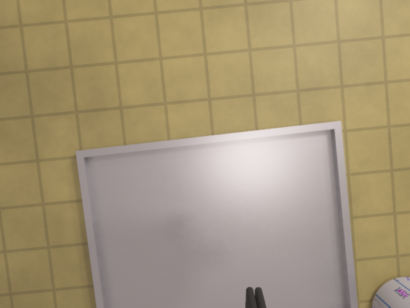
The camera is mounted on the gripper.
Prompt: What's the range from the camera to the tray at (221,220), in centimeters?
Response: It's 34.1 centimeters away.

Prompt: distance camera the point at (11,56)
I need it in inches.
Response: It's about 13.1 inches away.

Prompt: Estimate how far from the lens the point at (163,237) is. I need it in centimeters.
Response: About 34.2 centimeters.

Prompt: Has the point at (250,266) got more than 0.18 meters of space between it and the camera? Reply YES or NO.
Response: YES

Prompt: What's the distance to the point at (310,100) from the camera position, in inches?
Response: I'd say 13.3 inches.

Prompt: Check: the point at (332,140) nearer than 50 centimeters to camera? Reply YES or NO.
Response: YES

